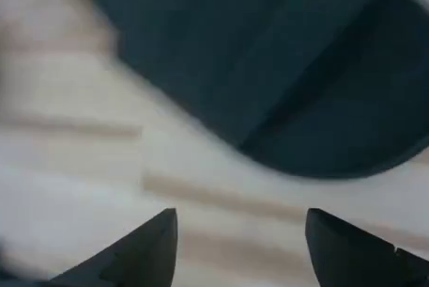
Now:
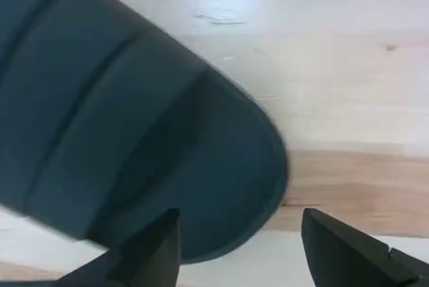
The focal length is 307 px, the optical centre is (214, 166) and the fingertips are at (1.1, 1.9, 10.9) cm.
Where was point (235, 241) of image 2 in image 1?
[379, 166]
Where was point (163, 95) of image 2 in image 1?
[344, 11]
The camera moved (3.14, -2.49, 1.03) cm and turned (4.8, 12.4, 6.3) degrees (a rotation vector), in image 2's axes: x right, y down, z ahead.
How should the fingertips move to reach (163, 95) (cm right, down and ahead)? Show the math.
In image 1: (344, 11)
Lens distortion: small
Corrected for the turn = (344, 11) rotated by (-4.8, -12.4, -6.3) degrees = (254, 41)
Parallax in x = 254 - 163 = 91 px
Pixels from centre = 254 - 214 = 40 px
Depth = (focal length · move right - pixels from centre · move ahead) / parallax = (307 · 3.14 - 40 · 1.03) / 91 = (963.98 - 41.2) / 91 = 922.78 / 91 = 10.1 cm
Right of the camera = (x - centre x) · depth / focal length = (163 - 214) · 10.1 / 307 = -1.7 cm
Down from the camera = (y - centre y) · depth / focal length = (95 - 166) · 10.1 / 307 = -2.3 cm
Offset = (right, down, depth) - fingertips = (-1.7, -2.3, 10.1) - (1.1, 1.9, 10.9) = (-2.8, -4.2, -0.8) cm
Would closing now pinch that exact spot? no
